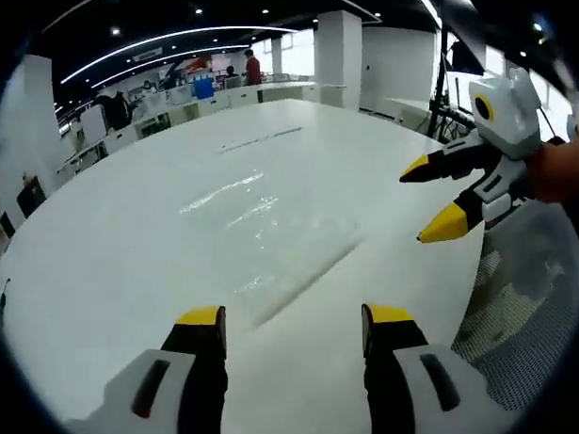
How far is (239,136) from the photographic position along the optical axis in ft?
1.883

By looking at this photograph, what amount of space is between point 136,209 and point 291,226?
0.309 meters

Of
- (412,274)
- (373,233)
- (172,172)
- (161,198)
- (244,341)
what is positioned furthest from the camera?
(172,172)

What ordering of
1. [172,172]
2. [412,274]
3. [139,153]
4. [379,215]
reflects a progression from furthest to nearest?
1. [139,153]
2. [172,172]
3. [379,215]
4. [412,274]

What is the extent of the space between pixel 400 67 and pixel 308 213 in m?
5.332

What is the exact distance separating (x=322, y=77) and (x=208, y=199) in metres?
5.064

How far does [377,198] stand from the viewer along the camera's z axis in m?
0.315

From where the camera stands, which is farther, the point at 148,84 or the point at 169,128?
the point at 148,84

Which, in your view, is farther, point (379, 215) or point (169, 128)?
point (169, 128)

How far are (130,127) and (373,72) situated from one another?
5319 millimetres

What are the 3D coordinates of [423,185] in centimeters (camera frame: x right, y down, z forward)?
(28.1, -6.5, 34.8)

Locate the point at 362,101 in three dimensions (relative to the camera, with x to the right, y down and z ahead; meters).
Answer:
(1.976, -3.119, 4.473)

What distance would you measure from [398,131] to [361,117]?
20.6 centimetres

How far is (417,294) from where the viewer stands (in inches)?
7.08

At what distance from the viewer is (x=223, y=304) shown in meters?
0.184

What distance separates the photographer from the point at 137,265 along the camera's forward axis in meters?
0.214

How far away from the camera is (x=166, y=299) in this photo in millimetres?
181

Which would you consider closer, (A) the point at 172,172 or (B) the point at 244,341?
(B) the point at 244,341

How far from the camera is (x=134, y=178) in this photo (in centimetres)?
41.6

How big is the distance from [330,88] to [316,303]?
4.221m

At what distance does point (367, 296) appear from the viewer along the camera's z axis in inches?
7.36

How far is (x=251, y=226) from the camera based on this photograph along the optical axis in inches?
10.63

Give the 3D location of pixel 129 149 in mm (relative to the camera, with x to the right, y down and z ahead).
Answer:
(-737, -309, 658)
